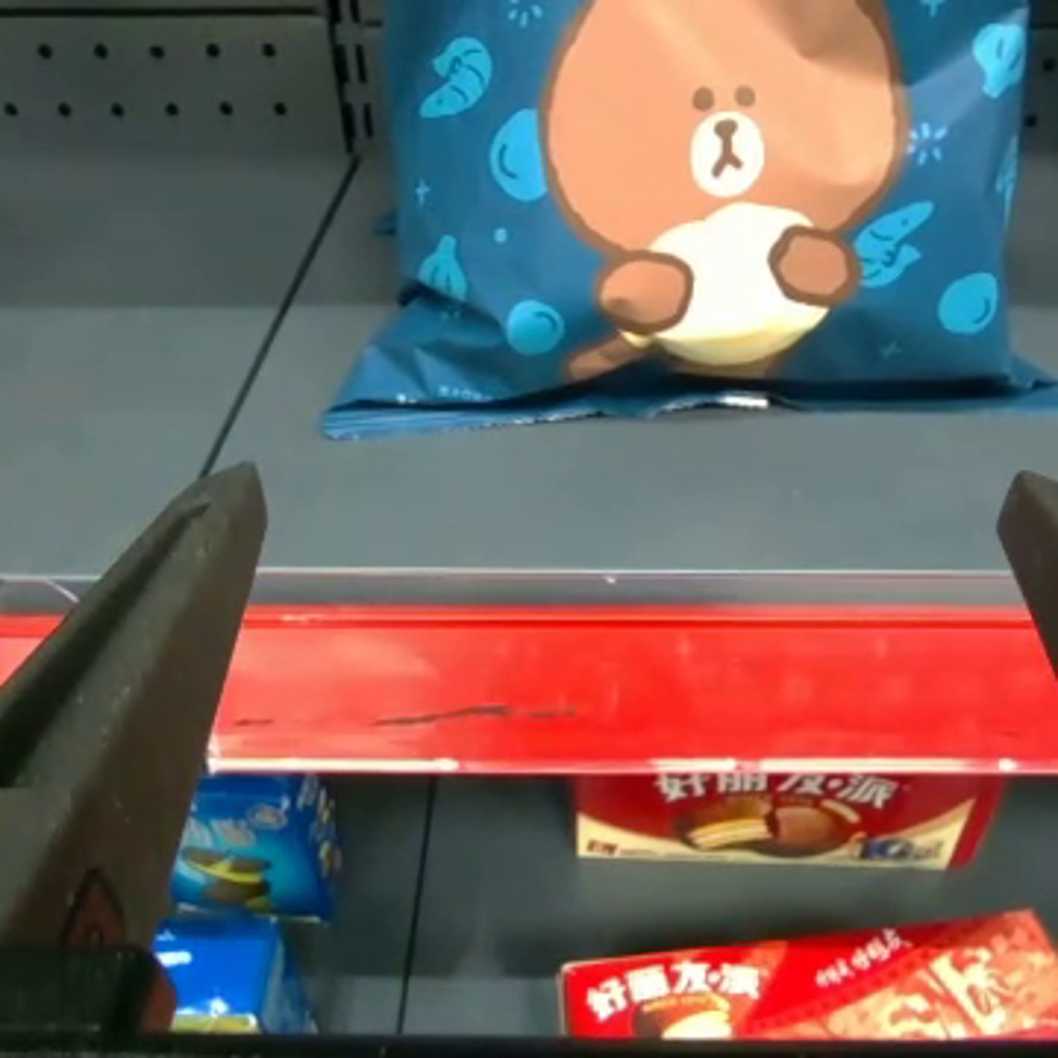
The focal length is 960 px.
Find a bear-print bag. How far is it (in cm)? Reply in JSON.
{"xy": [709, 174], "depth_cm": 26.0}
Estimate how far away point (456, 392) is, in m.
0.285
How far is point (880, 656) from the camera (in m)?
0.234
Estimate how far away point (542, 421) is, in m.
0.284
